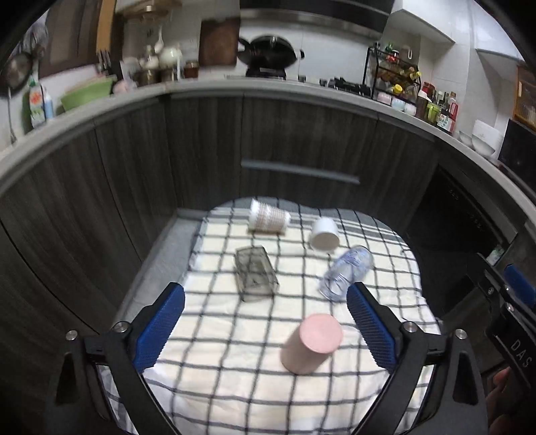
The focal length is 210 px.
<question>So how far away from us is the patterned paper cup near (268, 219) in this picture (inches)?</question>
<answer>About 18.7 inches</answer>
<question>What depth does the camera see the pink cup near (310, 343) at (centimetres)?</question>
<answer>About 21.4 centimetres</answer>
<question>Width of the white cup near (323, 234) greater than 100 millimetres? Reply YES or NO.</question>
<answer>NO</answer>
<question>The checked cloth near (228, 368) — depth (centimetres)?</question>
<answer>About 26.3 centimetres</answer>
